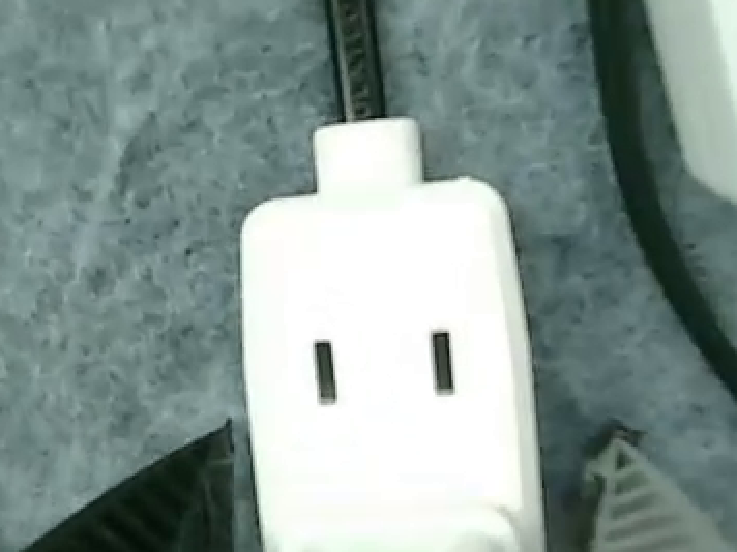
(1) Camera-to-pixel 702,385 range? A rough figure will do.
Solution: 118 mm.
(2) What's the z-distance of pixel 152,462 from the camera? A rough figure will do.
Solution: 112 mm.
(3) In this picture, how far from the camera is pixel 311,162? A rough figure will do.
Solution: 110 mm.
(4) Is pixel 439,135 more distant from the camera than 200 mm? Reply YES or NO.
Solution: NO.
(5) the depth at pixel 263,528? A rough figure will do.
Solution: 99 mm.
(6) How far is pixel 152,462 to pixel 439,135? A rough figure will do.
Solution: 52 mm.
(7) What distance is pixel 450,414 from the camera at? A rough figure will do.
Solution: 95 mm.
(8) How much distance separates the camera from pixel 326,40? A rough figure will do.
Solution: 106 mm.
